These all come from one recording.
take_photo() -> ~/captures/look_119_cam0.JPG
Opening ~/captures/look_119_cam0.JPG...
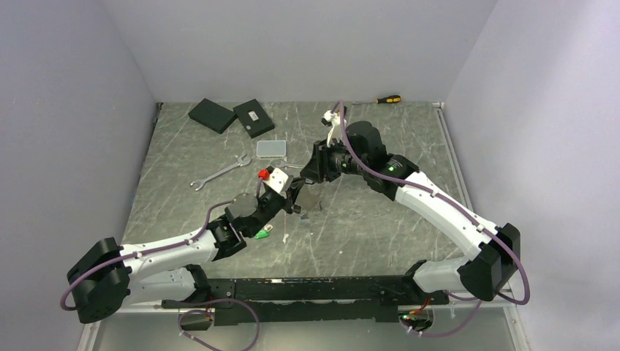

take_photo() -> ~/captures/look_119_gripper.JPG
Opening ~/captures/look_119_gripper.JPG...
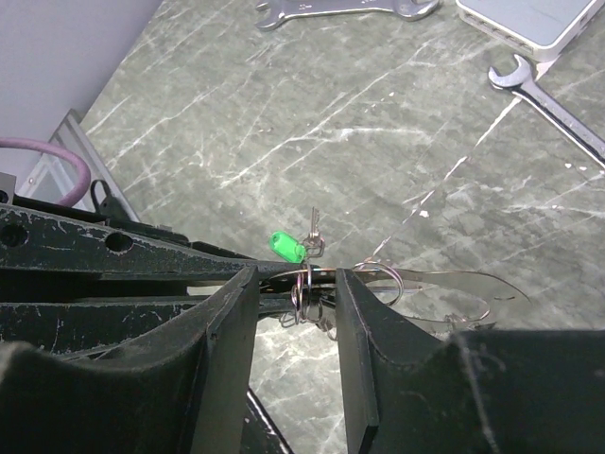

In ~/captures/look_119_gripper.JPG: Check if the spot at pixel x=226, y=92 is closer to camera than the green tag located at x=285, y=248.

Nope.

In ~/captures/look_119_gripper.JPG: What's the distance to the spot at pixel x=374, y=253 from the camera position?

The camera is 0.394 m from the spot at pixel x=374, y=253.

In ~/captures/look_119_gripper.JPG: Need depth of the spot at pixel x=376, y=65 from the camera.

Looks like 0.425 m.

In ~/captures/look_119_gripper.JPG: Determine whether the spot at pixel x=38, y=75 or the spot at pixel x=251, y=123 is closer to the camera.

The spot at pixel x=251, y=123 is the nearer one.

